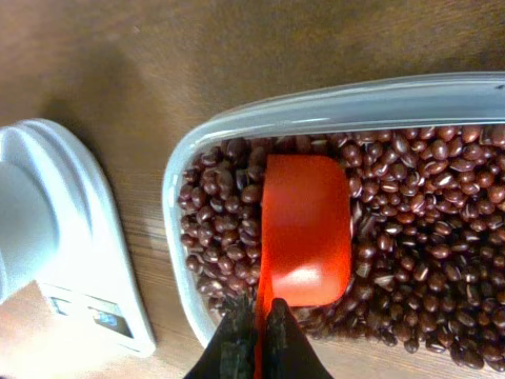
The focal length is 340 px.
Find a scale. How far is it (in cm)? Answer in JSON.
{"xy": [84, 279], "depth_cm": 31.0}
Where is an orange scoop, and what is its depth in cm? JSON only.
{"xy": [306, 257], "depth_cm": 11.2}
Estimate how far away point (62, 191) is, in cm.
26.2
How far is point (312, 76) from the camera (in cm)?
17.4
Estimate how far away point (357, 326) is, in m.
0.148
